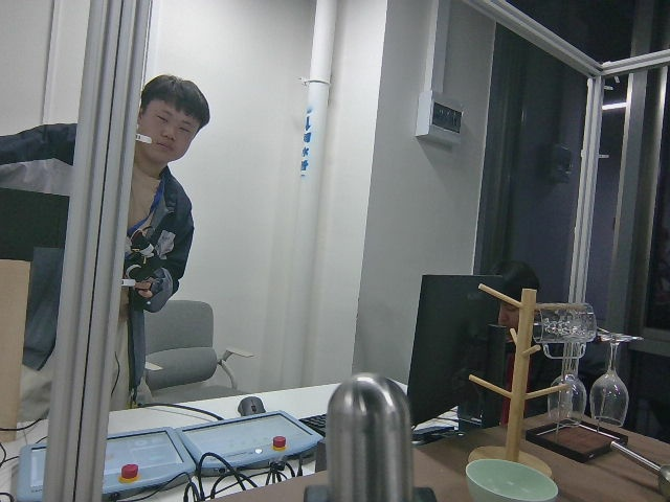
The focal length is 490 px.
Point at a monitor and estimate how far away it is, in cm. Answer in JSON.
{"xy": [456, 345], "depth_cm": 113.9}
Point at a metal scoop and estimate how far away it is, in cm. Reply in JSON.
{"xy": [660, 470], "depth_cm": 85.0}
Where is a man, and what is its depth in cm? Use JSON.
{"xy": [165, 105], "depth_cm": 135.8}
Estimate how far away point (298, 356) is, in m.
2.758
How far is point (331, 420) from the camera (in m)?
0.147
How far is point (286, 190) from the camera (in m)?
2.974
